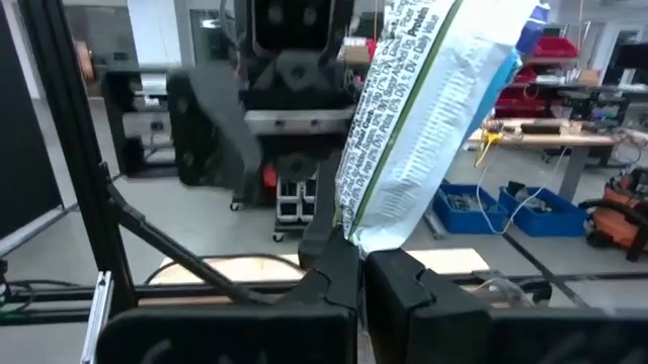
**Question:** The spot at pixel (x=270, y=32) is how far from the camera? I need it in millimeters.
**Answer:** 179mm

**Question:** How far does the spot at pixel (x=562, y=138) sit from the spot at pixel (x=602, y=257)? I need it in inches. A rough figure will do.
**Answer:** 34in

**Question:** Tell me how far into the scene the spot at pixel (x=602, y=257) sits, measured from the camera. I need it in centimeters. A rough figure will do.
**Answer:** 220cm

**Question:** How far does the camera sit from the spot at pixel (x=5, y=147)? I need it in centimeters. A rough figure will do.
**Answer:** 228cm

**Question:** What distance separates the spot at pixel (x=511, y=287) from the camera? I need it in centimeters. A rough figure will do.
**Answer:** 64cm

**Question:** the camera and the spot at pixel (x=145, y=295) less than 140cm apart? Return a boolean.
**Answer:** true

